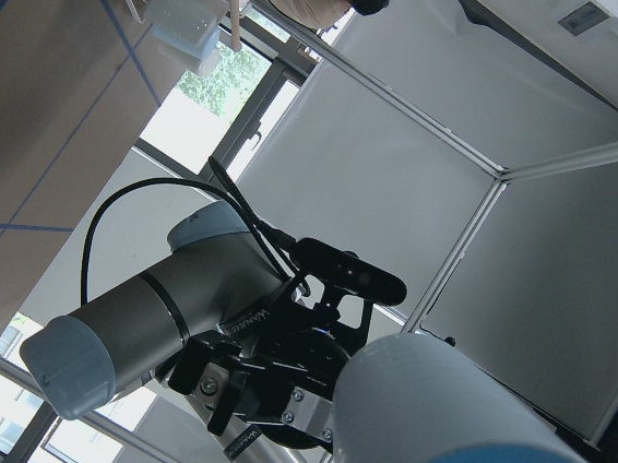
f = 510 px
depth of point [583, 46] = 2.7 m.
point [432, 129] z-depth = 1.4 m.
point [416, 214] z-depth = 2.8 m.
point [23, 61] to point [322, 313] depth separation = 0.3 m.
estimated depth of point [565, 13] = 2.5 m.
